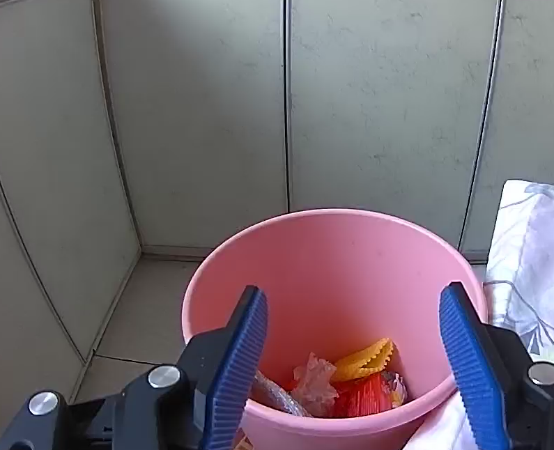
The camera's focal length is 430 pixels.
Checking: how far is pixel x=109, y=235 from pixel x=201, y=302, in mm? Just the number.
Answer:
644
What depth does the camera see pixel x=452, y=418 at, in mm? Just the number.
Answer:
218
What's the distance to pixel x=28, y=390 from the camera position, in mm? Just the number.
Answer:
575
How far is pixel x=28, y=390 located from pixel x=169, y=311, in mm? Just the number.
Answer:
403
